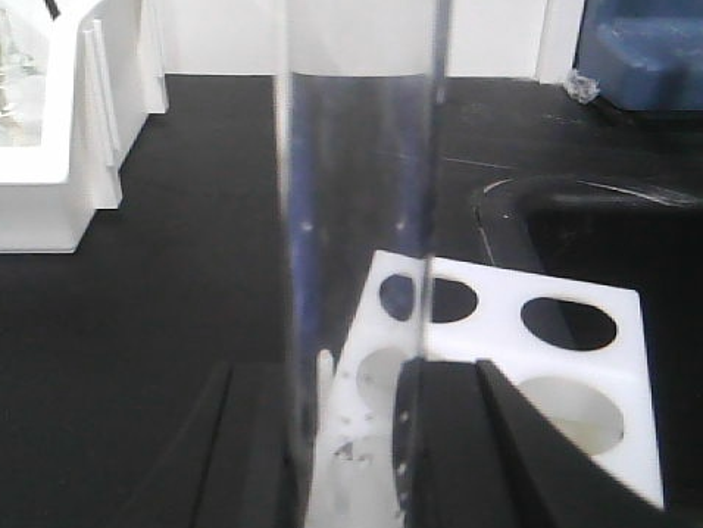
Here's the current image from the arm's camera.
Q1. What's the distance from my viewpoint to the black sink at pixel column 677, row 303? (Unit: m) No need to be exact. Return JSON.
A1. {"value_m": 0.46}

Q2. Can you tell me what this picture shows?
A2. A clear tube-like object is held up close to the camera above a black countertop, with a white holder with round holes, a white plastic container and a blue object around it.

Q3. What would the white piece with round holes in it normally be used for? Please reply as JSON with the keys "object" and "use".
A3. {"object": "white holder with round holes", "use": "holding tubes or similar round items upright"}

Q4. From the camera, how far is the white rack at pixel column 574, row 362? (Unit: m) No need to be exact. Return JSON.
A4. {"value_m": 0.17}

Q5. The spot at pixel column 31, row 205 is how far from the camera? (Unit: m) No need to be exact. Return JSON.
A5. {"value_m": 0.35}

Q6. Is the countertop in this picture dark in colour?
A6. Yes, the countertop is black.

